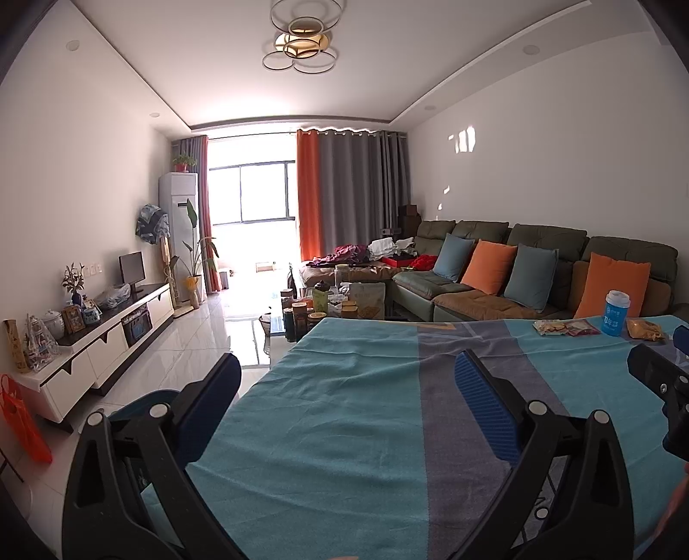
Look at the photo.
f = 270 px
farther from camera: pixel (535,215) than the desk near (344,387)? True or false?
true
Depth order question: does pixel (475,243) come after pixel (380,208) going away from the camera? True or false?
false
I'd like the distance from the camera to pixel (461,178). In feet, please.
8.5 ft
How distant is the desk near (344,387) from pixel (380,208) in feet?
12.2 ft
Estimate the distance between the camera and pixel (256,451). In feet, please.
0.6 ft
Need to know the nearer one: pixel (286,247) or pixel (134,170).
pixel (134,170)
How far would I have to move to get from pixel (475,243) to pixel (286,247) in a straight line in feet?
9.6 ft
In three-dimensional space, how far apart are pixel (256,451) and pixel (461,178) in feet?
9.9 ft
